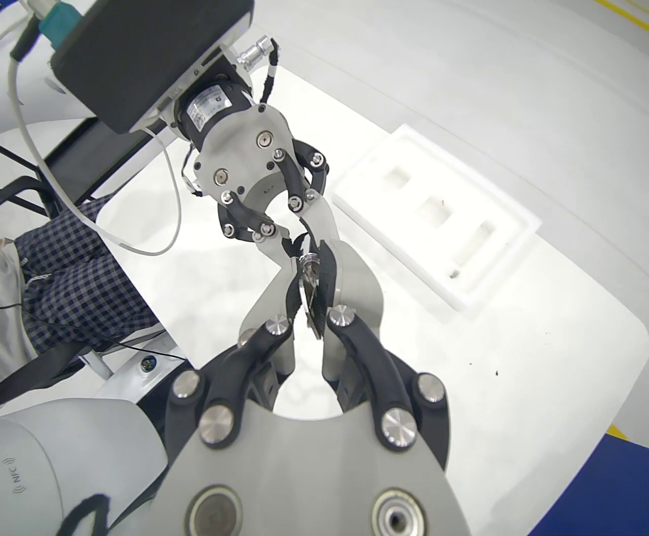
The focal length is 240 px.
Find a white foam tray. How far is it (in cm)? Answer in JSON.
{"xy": [385, 213], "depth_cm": 42.9}
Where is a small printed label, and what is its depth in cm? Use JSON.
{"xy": [210, 103], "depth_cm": 16.0}
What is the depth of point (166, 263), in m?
0.494
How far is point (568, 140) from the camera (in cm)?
105.4
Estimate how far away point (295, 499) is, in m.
0.047
